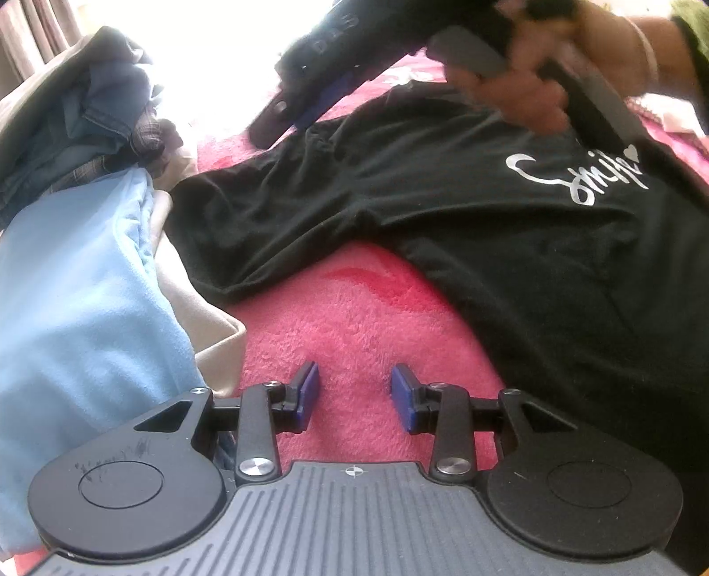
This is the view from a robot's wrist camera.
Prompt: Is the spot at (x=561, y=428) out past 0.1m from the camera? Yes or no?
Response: no

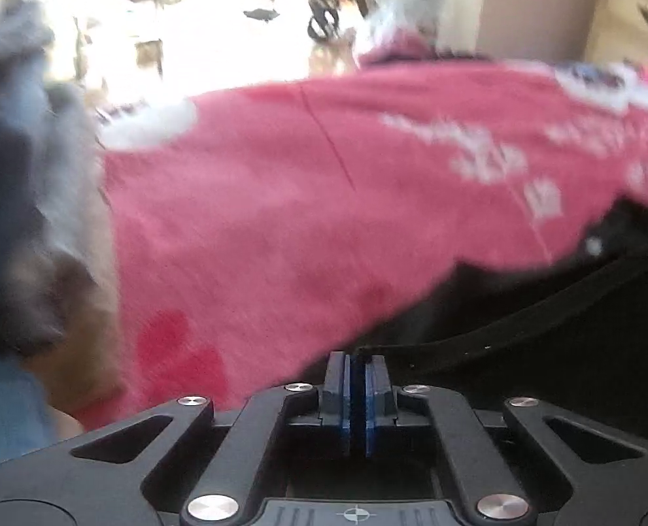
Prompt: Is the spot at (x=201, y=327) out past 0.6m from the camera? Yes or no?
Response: no

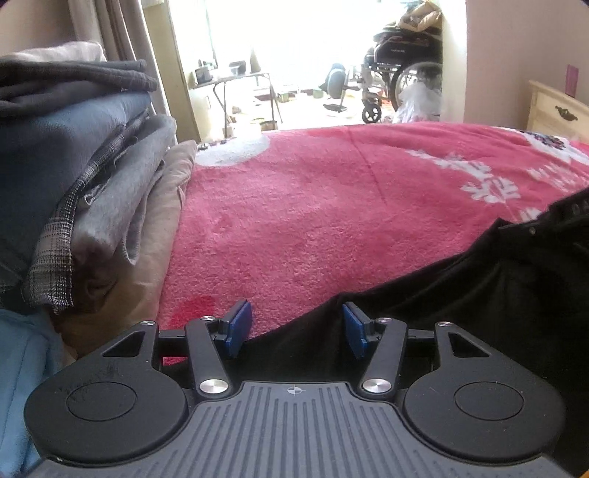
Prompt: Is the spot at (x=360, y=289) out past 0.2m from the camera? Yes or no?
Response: no

